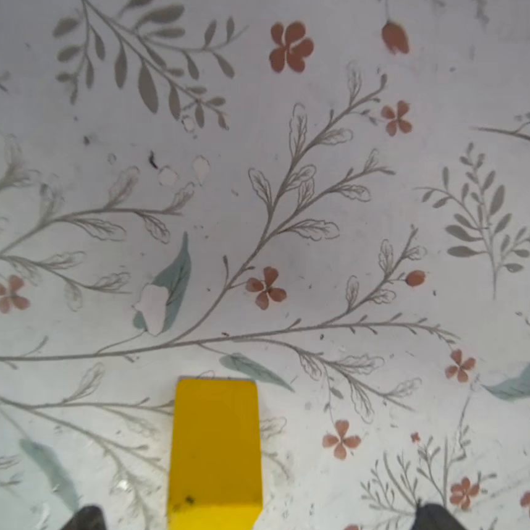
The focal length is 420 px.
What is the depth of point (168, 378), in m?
0.150
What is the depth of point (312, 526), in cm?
16.3
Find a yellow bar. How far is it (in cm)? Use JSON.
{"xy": [214, 458], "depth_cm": 13.4}
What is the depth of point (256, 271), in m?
0.152
